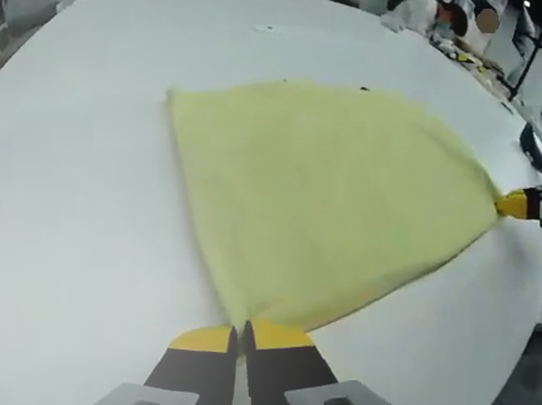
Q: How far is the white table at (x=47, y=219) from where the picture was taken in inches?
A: 4.9 inches.
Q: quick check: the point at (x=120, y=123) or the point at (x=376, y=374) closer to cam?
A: The point at (x=376, y=374).
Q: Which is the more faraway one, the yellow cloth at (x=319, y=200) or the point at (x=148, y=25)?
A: The point at (x=148, y=25).
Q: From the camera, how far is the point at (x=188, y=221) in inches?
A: 5.9 inches.
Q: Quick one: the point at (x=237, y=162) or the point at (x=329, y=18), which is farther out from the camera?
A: The point at (x=329, y=18).
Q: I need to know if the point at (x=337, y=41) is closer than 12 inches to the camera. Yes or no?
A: No.
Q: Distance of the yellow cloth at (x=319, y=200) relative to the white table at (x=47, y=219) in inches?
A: 7.2 inches.
